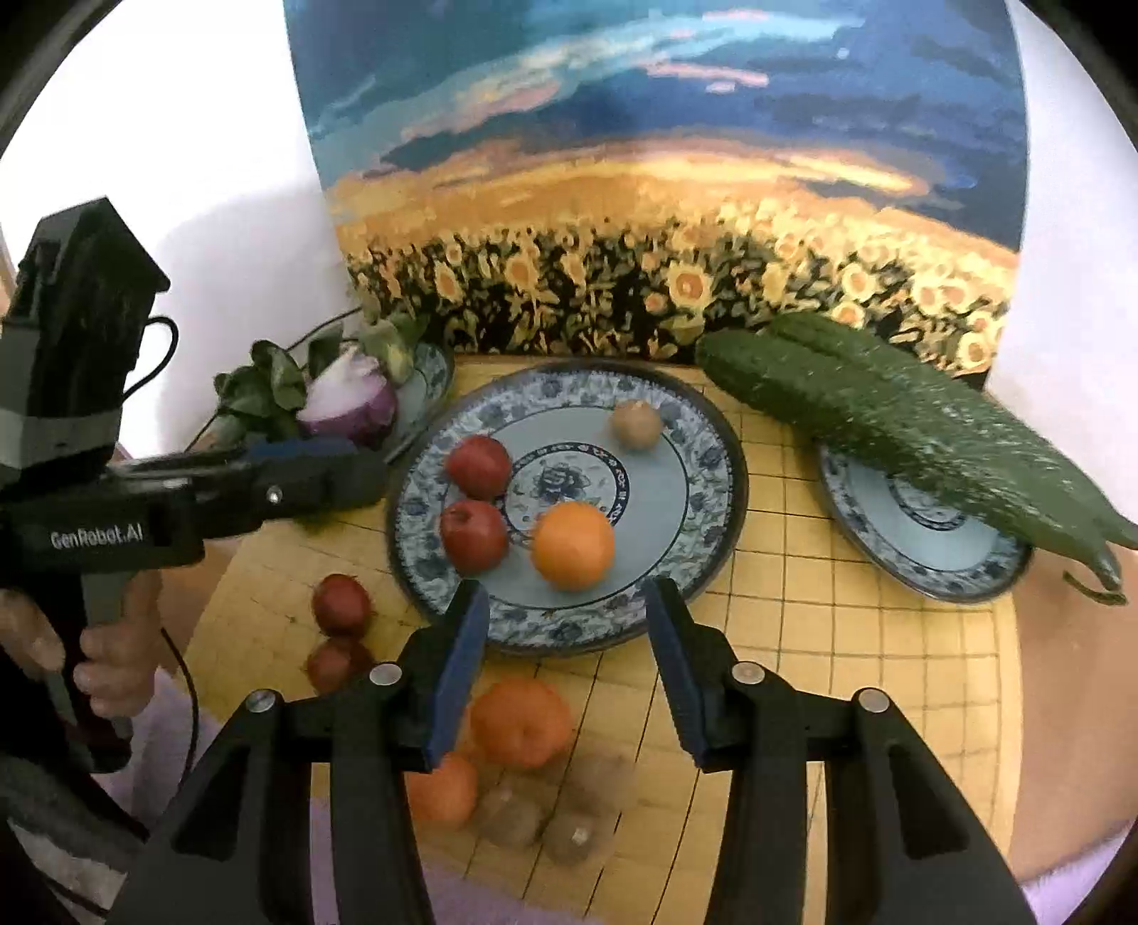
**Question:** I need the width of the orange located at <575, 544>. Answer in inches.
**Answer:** roughly 1.3 inches

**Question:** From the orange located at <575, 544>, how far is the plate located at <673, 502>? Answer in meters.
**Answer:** roughly 0.060 meters

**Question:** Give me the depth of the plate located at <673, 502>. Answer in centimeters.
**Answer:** roughly 20.0 centimeters

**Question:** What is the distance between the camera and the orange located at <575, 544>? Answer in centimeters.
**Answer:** roughly 16.4 centimeters

